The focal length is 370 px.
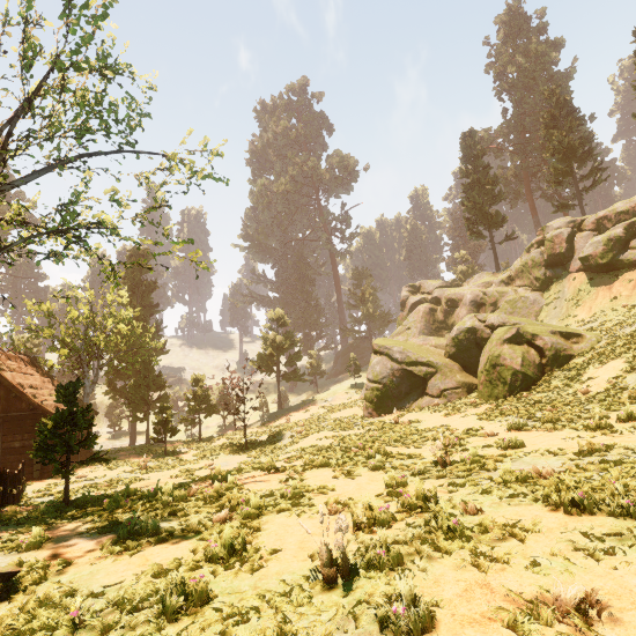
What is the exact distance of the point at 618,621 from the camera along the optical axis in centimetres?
300

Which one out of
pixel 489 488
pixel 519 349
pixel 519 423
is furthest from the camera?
pixel 519 349

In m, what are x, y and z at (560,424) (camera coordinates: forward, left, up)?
(11.02, -7.34, -3.25)

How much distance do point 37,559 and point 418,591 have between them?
19.5 ft

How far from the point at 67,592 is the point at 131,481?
14.3m

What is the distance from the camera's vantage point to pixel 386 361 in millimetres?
23627

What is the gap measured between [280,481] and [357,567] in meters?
5.53

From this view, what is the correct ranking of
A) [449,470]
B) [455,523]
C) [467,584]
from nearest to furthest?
[467,584]
[455,523]
[449,470]

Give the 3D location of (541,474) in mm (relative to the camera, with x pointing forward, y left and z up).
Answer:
(7152, -4413, -3094)

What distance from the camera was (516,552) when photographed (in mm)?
4425

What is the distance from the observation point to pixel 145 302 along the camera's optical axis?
46.0 meters

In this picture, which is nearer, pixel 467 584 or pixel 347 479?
pixel 467 584

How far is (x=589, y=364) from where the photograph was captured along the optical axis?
52.6ft

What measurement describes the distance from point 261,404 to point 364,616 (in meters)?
50.7

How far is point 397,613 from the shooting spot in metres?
3.22

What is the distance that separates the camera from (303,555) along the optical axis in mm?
5186

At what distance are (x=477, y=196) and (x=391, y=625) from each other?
41.7m

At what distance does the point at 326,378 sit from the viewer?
70949mm

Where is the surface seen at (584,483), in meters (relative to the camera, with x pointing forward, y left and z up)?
(6.20, -4.57, -2.85)

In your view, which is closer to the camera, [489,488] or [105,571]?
[105,571]

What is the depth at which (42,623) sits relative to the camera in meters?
3.97

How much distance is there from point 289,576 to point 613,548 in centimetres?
381

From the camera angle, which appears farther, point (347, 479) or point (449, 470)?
point (347, 479)
